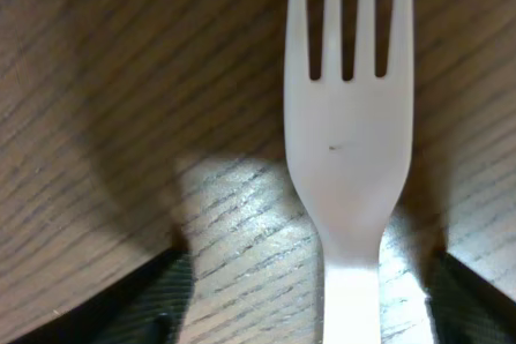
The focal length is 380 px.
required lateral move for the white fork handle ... right
